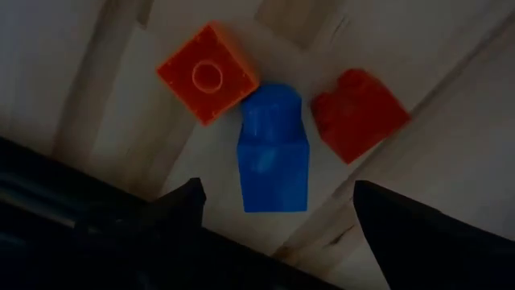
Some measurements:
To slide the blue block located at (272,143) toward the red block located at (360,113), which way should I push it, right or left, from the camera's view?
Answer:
Right
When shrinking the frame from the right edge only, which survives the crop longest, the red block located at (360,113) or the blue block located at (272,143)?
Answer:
The blue block
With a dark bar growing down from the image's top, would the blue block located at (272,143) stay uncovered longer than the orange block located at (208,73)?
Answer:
Yes
